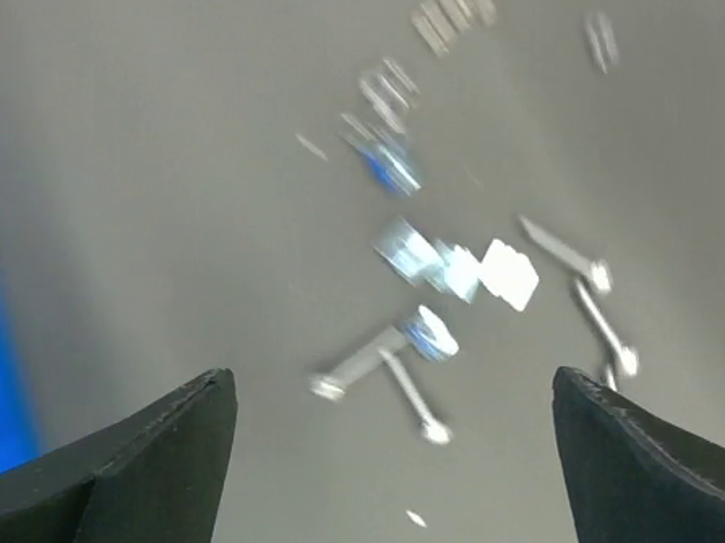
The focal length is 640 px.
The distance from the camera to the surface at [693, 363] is 0.306 m.
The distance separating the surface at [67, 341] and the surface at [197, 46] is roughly 0.149 m.
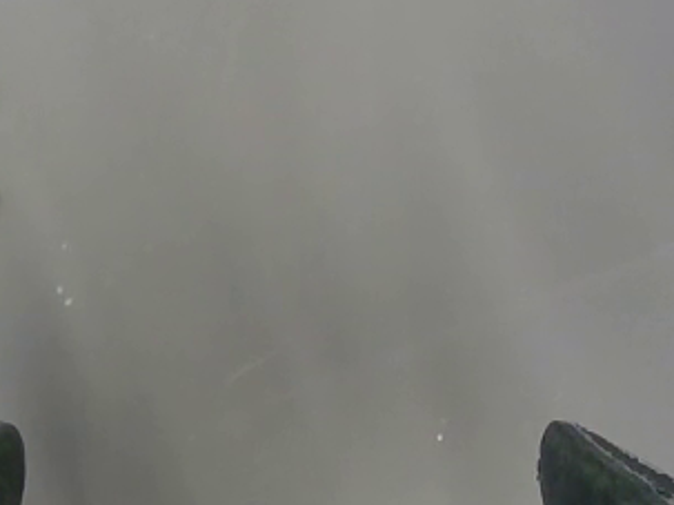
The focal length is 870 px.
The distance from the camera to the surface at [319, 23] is 0.286 m.
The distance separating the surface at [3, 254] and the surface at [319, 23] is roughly 0.134 m.
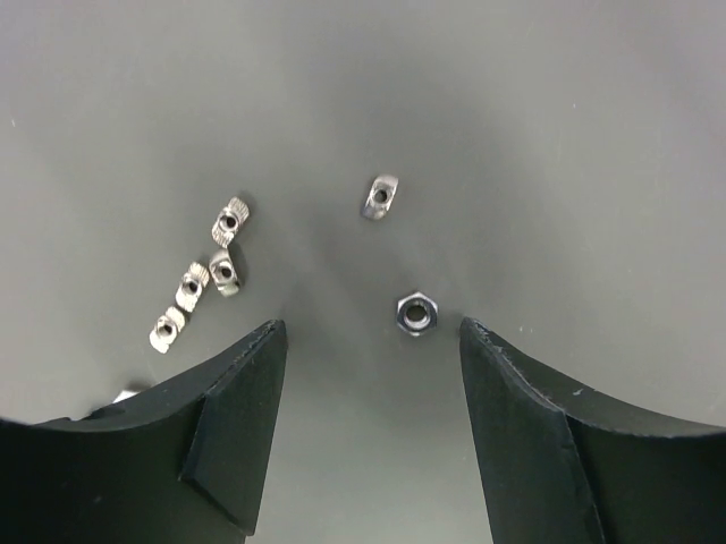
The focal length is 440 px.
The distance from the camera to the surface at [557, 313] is 0.150 m.
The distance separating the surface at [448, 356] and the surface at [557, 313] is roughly 0.040 m.
